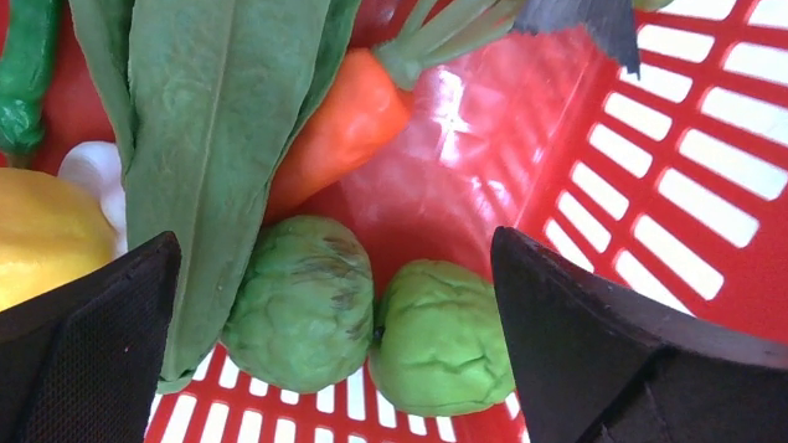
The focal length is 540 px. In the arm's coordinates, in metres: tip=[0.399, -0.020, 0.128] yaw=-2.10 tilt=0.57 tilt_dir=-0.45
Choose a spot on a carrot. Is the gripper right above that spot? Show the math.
Carrot: at (361, 117)
Going straight down, the gripper lands at: (347, 169)
Error right in the picture ≈ 0.006 m
Error up in the picture ≈ 0.022 m
Picture right, in the arm's axes = (cos(yaw), sin(yaw)) = (cos(-2.10), sin(-2.10)) = (-0.505, -0.863)
Picture up, in the arm's axes = (-sin(yaw), cos(yaw)) = (0.863, -0.505)
Move = error right × picture right + error up × picture up = 0.006 × (-0.505, -0.863) + 0.022 × (0.863, -0.505) = (0.016, -0.016) m
Goal = tip + move = (0.399, -0.020) + (0.016, -0.016) = (0.415, -0.036) m
Length of the move = √(0.016² + (-0.016)²) = 0.023 m
Lined up (within 0.02 m)? 0.023 ≥ 0.02, so no
